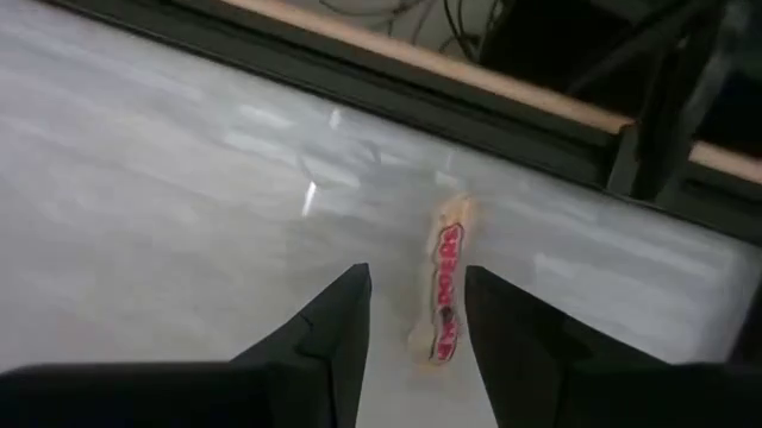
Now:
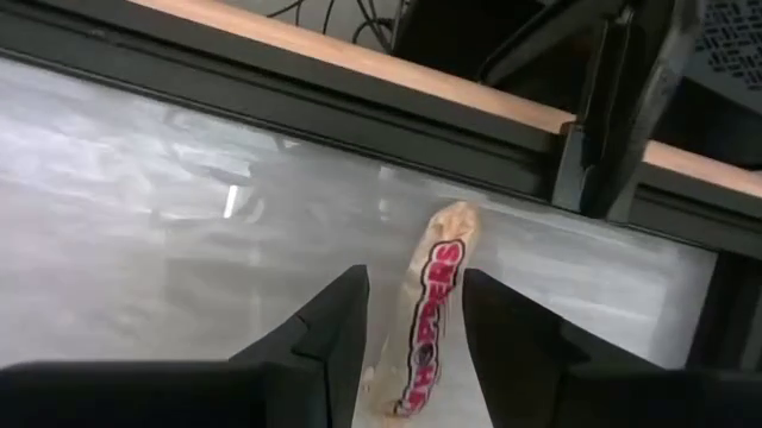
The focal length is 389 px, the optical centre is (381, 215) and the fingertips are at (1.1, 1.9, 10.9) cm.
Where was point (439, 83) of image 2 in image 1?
[520, 90]
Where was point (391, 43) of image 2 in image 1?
[480, 55]
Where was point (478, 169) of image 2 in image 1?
[547, 157]
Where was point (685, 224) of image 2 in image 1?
[729, 219]
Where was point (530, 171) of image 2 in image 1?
[592, 162]
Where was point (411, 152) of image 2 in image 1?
[493, 141]
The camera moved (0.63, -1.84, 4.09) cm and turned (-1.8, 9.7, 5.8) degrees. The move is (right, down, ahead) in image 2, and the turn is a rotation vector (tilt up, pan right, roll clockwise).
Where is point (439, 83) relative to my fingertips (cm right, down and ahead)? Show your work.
In image 1: (520, 90)
Lens distortion: small
With the camera's turn undone = (520, 90) rotated by (1.8, -9.7, -5.8) degrees = (437, 72)
Parallax in y = 72 - 83 = -11 px
Pixels from centre = 72 - 215 = -143 px
Depth = (focal length * move down - pixels from centre * move ahead) / parallax = (389 * (-1.84) - (-143) * 4.09) / (-11) = (-715.76 - (-584.87)) / (-11) = -130.89 / (-11) = 11.9 cm
Right of the camera = (x - centre x) * depth / focal length = (439 - 381) * 11.9 / 389 = 1.8 cm
Down from the camera = (y - centre y) * depth / focal length = (83 - 215) * 11.9 / 389 = -4.0 cm
Offset = (right, down, depth) - fingertips = (1.8, -4.0, 11.9) - (1.1, 1.9, 10.9) = (0.7, -5.9, 1.0) cm
Between the fingers? no
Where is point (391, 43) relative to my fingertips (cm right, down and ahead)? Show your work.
In image 1: (480, 55)
Lens distortion: small, but there's too little parallax to triangulate reliably
Depth by eye: about 13.5 cm
Right of the camera = (x - centre x) * depth / focal length = (391 - 381) * 13.5 / 389 = 0.3 cm
Down from the camera = (y - centre y) * depth / focal length = (43 - 215) * 13.5 / 389 = -6.0 cm
Offset = (right, down, depth) - fingertips = (0.3, -6.0, 13.5) - (1.1, 1.9, 10.9) = (-0.8, -7.9, 2.6) cm
Between the fingers? no
